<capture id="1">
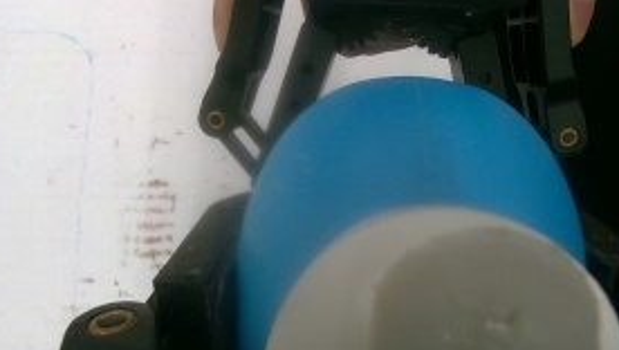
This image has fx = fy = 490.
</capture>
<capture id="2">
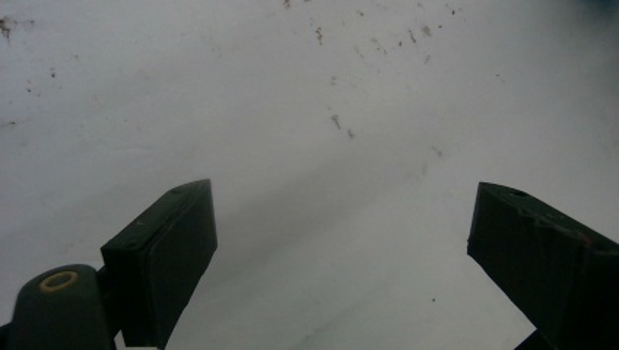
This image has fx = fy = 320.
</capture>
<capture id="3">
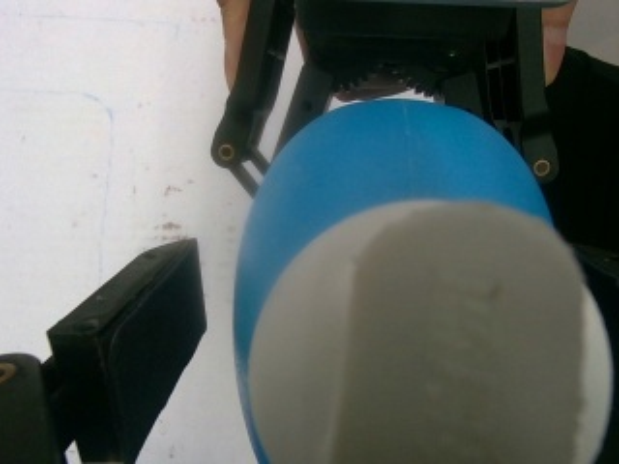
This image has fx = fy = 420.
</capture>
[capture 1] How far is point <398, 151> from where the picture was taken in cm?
6.7 cm
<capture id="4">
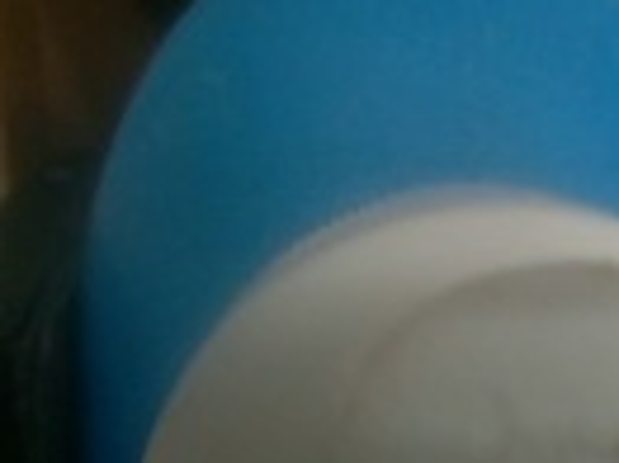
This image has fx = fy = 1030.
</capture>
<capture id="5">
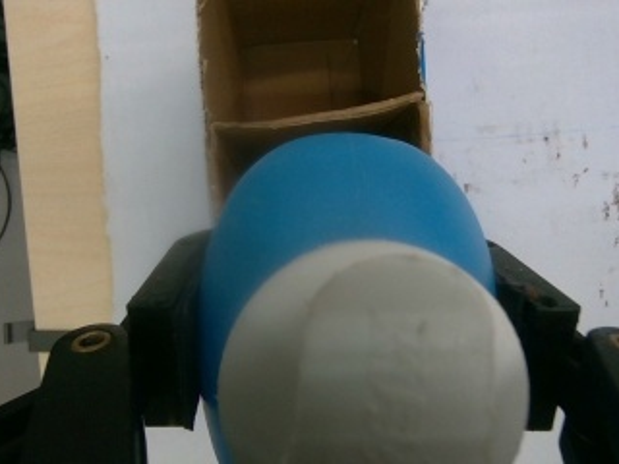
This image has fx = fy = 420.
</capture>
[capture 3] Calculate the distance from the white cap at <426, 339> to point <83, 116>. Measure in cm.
43.0 cm
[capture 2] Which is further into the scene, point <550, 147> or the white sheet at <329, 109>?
point <550, 147>
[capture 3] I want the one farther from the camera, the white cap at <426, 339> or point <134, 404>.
point <134, 404>
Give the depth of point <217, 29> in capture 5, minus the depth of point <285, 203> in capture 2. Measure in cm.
6.7 cm
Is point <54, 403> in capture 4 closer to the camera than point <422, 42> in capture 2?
yes
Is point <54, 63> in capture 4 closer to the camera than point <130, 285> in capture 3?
no
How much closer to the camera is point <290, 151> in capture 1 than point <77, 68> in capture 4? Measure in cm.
7.3 cm
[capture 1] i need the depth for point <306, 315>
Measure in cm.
5.6 cm
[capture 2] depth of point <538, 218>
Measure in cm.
7.0 cm
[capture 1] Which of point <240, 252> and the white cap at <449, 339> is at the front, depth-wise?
the white cap at <449, 339>
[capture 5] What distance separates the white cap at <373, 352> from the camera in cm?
5.5 cm
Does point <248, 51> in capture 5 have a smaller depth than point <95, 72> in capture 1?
yes
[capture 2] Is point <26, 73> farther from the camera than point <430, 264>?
no
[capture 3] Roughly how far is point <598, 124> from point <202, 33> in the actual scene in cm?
42.1 cm
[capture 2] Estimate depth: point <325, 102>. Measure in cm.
15.8 cm
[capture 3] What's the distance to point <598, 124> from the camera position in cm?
43.4 cm
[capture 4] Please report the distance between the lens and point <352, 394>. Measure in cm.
5.7 cm
